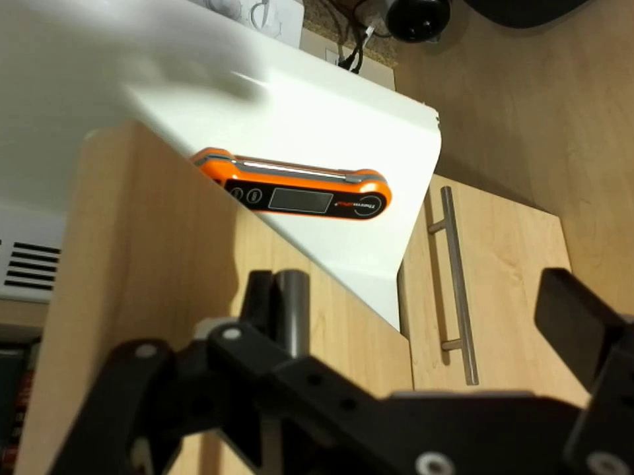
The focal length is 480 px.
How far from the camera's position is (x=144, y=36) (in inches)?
10.63

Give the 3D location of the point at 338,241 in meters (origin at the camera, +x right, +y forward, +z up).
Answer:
(0.019, 0.435, -0.004)

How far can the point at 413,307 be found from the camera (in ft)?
1.59

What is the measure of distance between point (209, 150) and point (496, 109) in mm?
664

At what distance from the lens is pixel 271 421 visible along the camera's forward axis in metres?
0.10

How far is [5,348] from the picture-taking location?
359mm

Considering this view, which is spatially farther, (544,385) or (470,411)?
(544,385)

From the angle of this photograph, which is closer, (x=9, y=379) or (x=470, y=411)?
(x=470, y=411)

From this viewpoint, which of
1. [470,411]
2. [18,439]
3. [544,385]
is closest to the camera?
[470,411]

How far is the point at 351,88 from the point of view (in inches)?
13.37

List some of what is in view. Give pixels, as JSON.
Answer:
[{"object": "handle", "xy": [296, 307]}]

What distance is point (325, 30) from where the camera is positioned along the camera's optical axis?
103.1cm

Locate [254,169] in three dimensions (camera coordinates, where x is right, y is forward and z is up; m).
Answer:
(-0.043, 0.337, 0.048)

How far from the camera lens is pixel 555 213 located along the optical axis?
27.78 inches

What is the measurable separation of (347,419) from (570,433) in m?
0.04

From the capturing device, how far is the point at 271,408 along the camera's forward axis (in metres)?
0.09

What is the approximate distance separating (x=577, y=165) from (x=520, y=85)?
19.6cm

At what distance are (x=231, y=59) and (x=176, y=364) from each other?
0.23 metres
